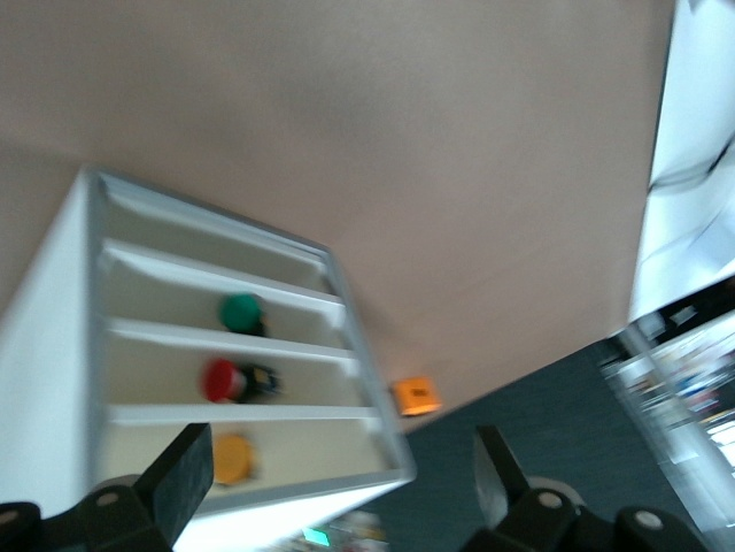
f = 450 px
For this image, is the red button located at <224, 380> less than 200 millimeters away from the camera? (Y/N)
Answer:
N.
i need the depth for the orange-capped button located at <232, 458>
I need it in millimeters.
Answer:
I'd say 373 millimeters.
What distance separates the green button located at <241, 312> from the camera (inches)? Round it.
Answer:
17 inches, roughly.
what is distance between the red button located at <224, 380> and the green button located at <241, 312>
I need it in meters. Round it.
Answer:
It's about 0.07 meters.
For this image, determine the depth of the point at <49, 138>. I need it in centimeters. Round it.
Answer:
It's about 34 centimeters away.
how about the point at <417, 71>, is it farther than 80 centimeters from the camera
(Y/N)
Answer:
N.
